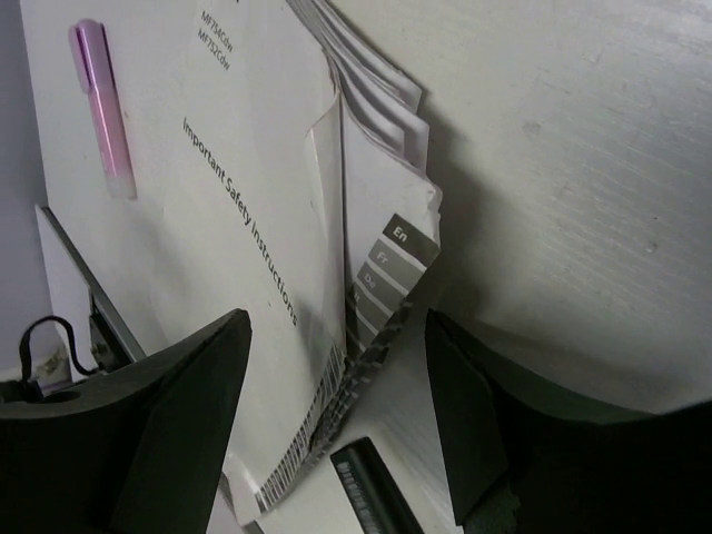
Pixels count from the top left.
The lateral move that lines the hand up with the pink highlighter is 17.2cm to the left.
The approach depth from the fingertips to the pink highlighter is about 21.8cm.
